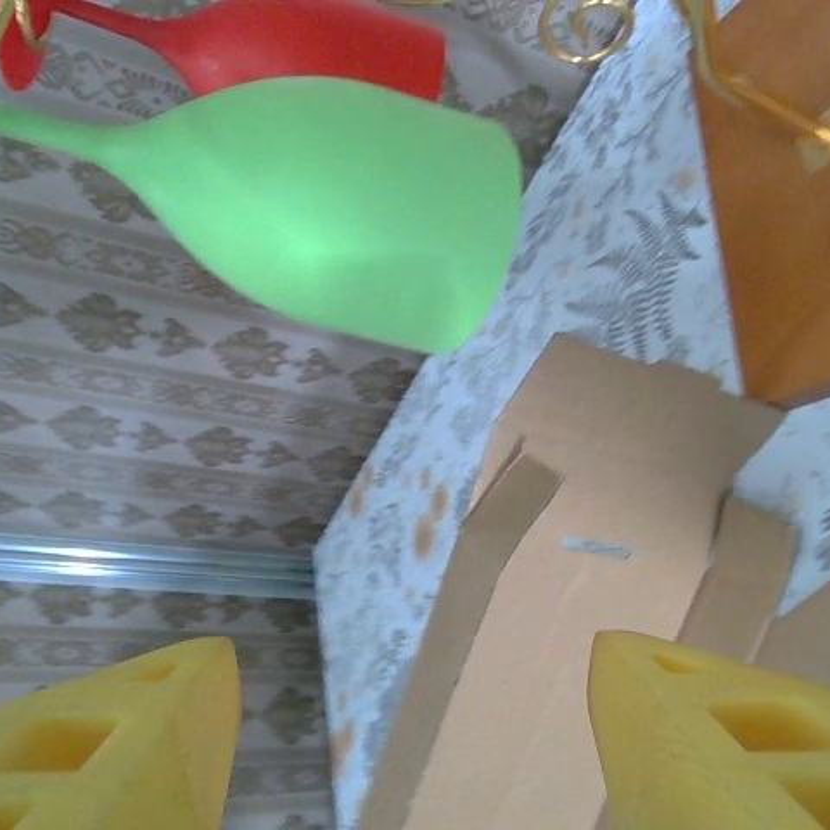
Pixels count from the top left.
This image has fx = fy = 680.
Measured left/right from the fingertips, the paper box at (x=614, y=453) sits 8 centimeters right.
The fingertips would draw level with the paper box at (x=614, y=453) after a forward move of 16 centimeters.
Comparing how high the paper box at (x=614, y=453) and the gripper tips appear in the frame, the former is higher.
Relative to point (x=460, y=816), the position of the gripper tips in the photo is higher.
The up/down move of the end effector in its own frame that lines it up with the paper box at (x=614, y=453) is 5 centimeters down.
